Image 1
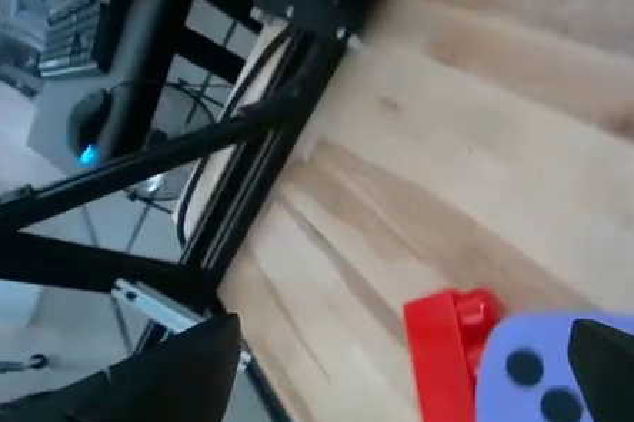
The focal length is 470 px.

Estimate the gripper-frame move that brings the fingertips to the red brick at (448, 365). right by 1.6 in / down by 4.1 in / forward by 5.6 in
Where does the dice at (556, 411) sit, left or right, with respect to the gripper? right
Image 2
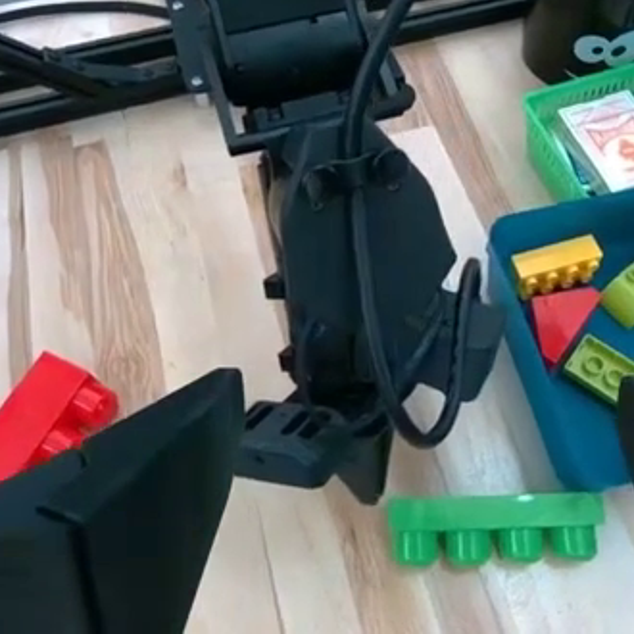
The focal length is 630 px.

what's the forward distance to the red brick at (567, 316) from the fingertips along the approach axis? 11.6 in
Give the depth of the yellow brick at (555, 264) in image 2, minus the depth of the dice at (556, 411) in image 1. 10.0 in
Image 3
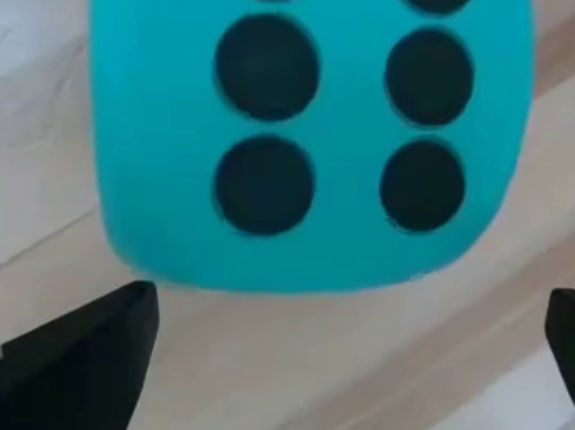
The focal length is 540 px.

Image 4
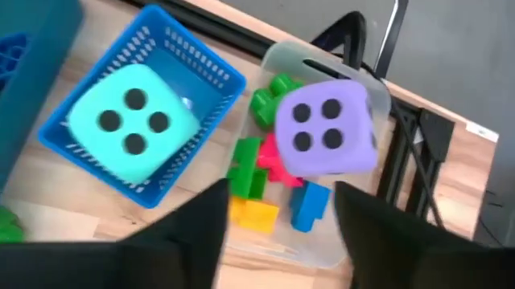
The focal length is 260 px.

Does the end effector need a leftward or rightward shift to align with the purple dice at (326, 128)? right
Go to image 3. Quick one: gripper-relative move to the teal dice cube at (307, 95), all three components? left by 0.4 in / up by 1.7 in / back by 0.3 in
